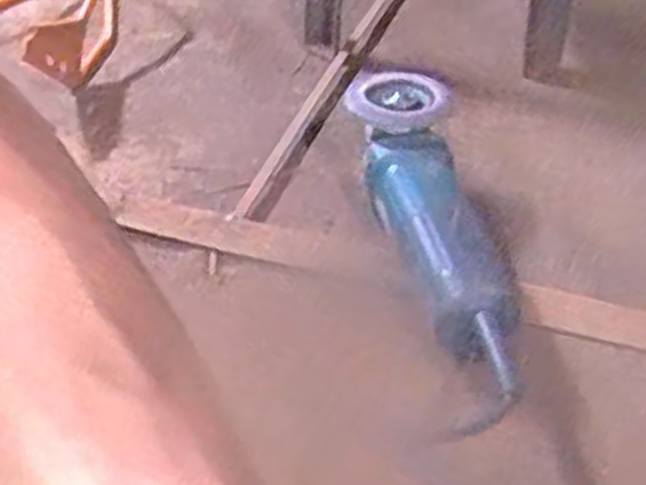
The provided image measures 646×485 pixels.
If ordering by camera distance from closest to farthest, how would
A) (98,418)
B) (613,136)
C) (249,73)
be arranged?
(98,418)
(613,136)
(249,73)

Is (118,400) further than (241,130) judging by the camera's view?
No

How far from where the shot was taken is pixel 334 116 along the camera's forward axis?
2.661 feet

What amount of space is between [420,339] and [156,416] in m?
0.430

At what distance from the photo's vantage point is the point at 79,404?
24.0 cm

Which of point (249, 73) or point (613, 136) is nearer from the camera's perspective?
point (613, 136)

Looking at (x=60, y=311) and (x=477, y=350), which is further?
(x=477, y=350)

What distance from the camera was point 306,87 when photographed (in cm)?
90.5

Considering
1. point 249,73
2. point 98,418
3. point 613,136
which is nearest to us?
point 98,418

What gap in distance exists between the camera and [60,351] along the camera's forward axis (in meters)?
0.243

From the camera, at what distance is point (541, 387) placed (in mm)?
604

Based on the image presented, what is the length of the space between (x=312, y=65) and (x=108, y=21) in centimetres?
24.2

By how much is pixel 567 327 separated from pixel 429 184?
0.143 metres

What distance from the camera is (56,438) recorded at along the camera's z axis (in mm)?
240

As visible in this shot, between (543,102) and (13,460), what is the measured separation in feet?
2.435

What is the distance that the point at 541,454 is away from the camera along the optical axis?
558mm

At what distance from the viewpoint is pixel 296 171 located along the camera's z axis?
31.71 inches

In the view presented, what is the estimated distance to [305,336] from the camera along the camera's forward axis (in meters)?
0.669

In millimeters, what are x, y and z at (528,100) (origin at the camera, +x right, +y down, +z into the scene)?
(205, -142, 896)

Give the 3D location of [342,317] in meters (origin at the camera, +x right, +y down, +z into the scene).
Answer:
(0.015, 0.056, 0.679)

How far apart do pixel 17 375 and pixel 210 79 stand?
72.1 centimetres

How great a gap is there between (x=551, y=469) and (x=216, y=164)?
0.398 meters

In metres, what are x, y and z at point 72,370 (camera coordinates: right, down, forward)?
(-0.067, 0.034, 0.242)
